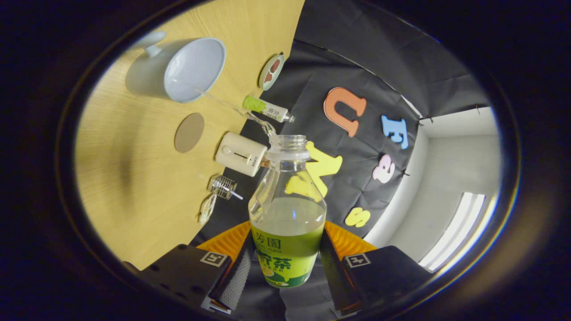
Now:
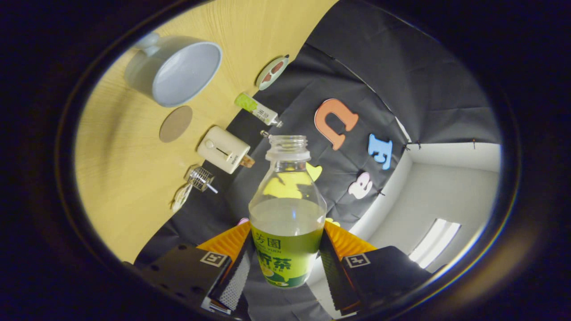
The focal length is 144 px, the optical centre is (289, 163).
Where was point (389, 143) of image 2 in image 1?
[402, 122]
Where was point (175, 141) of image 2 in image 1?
[191, 151]
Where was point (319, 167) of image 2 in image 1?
[339, 157]
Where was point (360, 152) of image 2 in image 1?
[376, 135]
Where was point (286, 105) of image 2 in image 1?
[294, 101]
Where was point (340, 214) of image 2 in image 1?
[368, 202]
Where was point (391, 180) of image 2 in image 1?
[413, 158]
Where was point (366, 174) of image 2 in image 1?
[387, 157]
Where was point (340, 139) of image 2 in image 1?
[354, 126]
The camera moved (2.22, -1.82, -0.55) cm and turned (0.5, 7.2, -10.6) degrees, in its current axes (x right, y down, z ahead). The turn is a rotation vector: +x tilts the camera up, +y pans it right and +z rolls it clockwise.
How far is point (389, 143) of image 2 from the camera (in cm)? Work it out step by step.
In image 1: (402, 122)
Lens distortion: too large to triangulate
Depth ≈ 105.6 cm
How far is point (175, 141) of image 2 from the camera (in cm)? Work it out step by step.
In image 1: (191, 151)
Lens distortion: too large to triangulate
Depth ≈ 33.5 cm
